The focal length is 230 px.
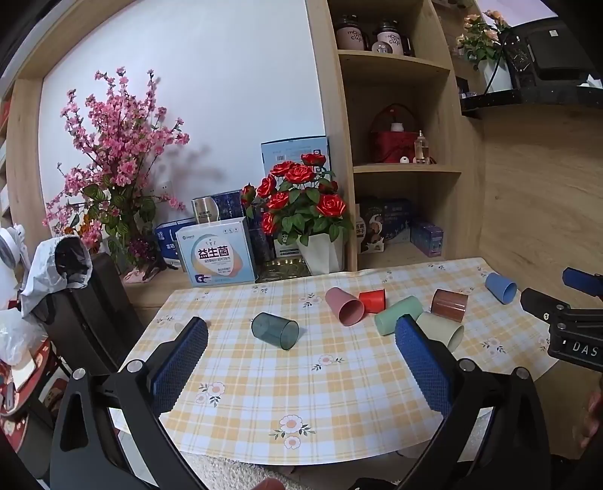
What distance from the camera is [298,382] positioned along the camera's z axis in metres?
0.404

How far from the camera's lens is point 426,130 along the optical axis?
77.7 centimetres

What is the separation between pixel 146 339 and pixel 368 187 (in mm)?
1049

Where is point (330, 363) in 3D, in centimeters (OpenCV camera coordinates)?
(6.4, 23.5, 44.1)

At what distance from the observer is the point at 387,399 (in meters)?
0.334

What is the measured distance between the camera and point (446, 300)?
483mm

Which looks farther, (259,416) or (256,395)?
(256,395)

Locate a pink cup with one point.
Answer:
(345, 305)

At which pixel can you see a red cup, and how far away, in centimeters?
(373, 300), 54.9 centimeters

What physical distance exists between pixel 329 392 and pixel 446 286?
498 mm

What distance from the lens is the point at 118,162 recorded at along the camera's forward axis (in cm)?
69.9

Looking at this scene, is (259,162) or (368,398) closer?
(368,398)

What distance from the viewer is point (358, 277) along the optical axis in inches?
29.25

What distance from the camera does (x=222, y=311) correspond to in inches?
25.85

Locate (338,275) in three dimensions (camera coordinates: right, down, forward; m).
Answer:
(0.130, 0.083, 0.762)

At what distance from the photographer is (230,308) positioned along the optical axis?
2.194ft

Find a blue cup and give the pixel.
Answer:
(500, 287)

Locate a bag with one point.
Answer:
(72, 294)

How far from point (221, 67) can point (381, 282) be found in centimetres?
113.9

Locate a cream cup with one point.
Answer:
(445, 332)

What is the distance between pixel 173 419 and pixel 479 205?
1.107 metres

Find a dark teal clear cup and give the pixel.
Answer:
(275, 331)

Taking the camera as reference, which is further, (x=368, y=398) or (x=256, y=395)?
(x=256, y=395)
